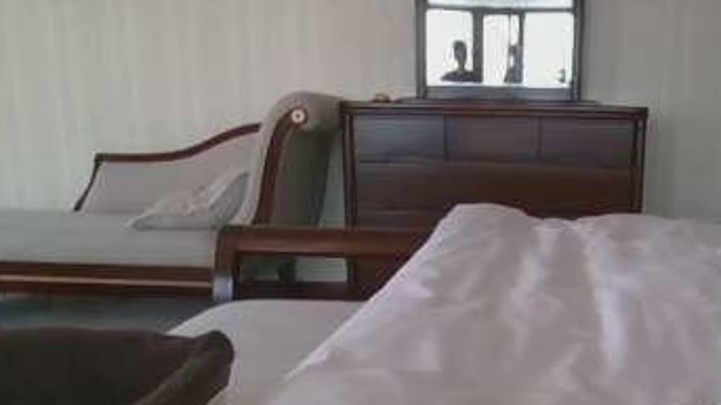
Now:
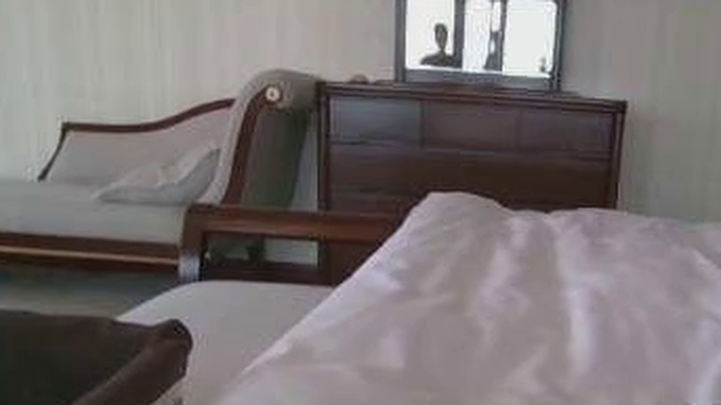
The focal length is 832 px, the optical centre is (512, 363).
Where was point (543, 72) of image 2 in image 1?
[563, 83]
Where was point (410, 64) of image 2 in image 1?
[431, 81]
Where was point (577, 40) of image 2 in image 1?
[595, 50]
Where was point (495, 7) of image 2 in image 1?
[512, 21]
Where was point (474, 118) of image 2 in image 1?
[496, 131]
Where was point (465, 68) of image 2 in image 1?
[485, 82]
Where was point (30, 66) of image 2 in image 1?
[63, 100]
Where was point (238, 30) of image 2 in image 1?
[262, 56]
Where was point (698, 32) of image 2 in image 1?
[717, 35]
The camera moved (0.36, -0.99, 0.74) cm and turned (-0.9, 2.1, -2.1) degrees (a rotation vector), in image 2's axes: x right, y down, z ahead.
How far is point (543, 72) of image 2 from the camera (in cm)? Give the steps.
In image 1: (563, 83)
Lens distortion: small
Without the rotation = (563, 83) rotated by (0.9, -2.1, 2.1) degrees = (543, 70)
Disparity in y = 70 - 72 = -2 px, too small to triangulate
Depth: about 336.2 cm
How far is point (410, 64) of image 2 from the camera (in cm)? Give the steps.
In image 1: (431, 81)
Lens distortion: small
Without the rotation = (431, 81) rotated by (0.9, -2.1, 2.1) degrees = (410, 62)
Disparity in y = 62 - 64 = -2 px, too small to triangulate
Depth: about 333.4 cm
